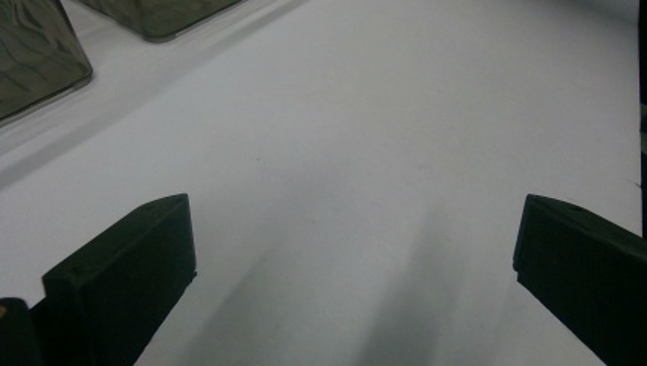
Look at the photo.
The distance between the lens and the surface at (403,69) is 0.209 metres.
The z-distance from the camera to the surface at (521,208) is 0.155 metres.
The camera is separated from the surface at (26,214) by 0.122 metres.
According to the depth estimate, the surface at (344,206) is 0.143 metres from the camera.
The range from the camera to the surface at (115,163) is 0.140 metres.
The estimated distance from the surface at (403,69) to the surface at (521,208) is 0.108 metres.
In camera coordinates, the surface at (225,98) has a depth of 0.173 metres.
